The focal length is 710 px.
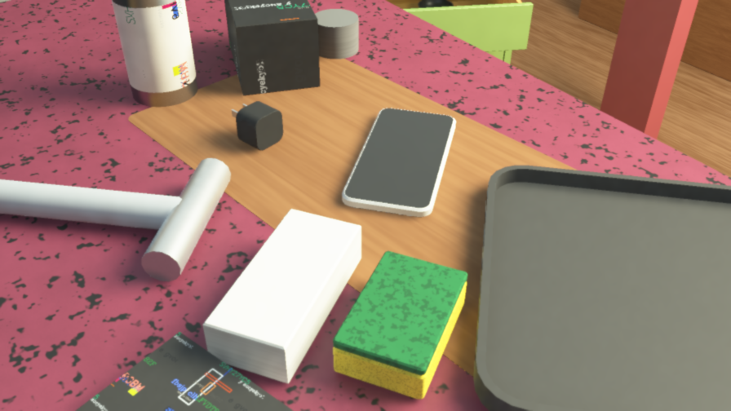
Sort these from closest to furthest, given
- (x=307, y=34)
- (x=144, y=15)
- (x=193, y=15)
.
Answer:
(x=144, y=15) < (x=307, y=34) < (x=193, y=15)

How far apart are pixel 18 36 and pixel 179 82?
260 mm

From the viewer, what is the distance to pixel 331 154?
1.963 feet

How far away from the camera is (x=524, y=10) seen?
1.440m

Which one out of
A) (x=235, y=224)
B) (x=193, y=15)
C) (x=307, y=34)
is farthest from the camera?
(x=193, y=15)

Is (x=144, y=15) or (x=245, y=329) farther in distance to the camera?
(x=144, y=15)

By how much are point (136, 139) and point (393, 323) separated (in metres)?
0.324

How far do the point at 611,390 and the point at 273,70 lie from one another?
420 mm

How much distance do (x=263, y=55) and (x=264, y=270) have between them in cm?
28.5

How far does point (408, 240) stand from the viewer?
1.673 ft

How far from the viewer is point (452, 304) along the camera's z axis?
1.380ft

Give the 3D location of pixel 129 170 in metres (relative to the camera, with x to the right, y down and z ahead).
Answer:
(-0.192, -0.028, 0.578)

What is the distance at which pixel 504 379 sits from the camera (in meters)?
0.407

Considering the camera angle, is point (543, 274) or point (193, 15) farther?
point (193, 15)

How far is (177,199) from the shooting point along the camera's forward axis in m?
0.505

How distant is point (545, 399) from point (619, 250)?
148 mm

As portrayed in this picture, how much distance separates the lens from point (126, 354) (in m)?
0.425

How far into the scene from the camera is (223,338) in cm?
40.4

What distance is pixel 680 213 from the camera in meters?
0.532

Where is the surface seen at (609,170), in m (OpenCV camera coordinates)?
(0.201, -0.029, 0.583)

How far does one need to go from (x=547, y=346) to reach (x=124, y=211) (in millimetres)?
301

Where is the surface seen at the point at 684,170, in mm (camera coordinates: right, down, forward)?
(263, -29, 584)
